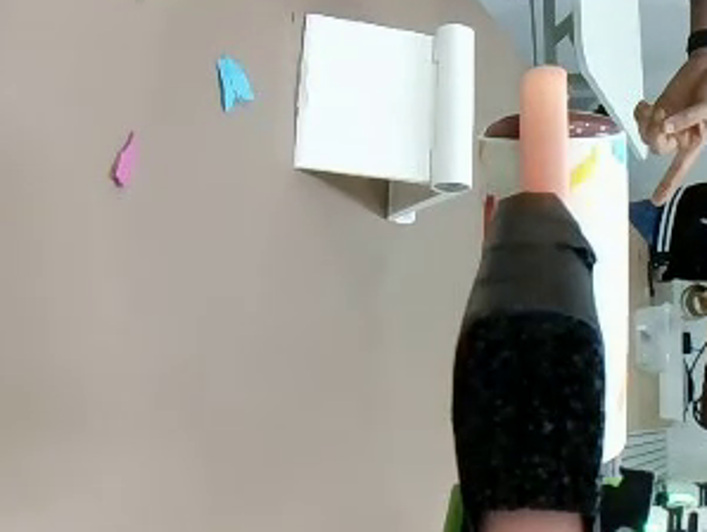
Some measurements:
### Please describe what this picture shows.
A gripper extends over a plain surface holding two small scraps and a white object with a rolled edge, beside a patterned white cylinder, with a person's hand and assorted items in the background.

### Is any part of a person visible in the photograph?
Yes, a person's hand is visible.

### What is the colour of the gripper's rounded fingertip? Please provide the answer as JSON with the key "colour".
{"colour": "orange"}

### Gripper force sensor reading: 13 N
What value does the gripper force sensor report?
13 N

### Where along the depth axis is the surface at (416, 442), counting from the camera in cm? Number only.
64.9

